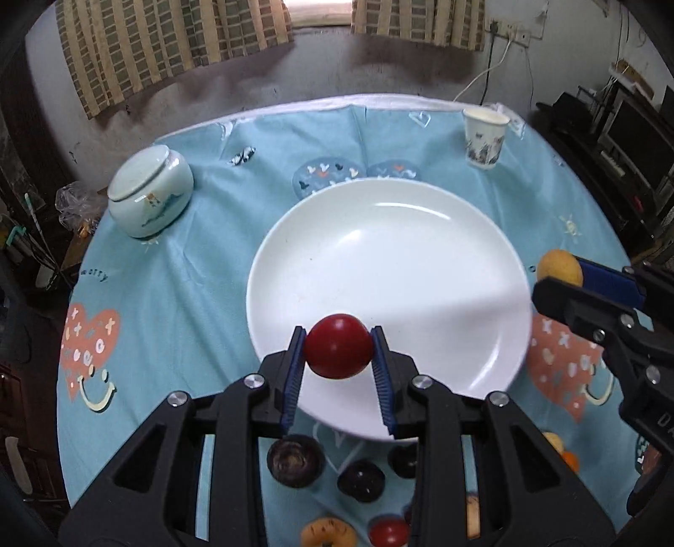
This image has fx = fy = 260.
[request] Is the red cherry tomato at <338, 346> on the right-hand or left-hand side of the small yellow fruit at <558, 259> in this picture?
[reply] left
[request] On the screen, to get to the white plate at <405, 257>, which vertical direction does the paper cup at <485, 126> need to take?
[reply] down
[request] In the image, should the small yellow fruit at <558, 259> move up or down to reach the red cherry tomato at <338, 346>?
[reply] down
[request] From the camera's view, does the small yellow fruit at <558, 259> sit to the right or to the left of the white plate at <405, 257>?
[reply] right
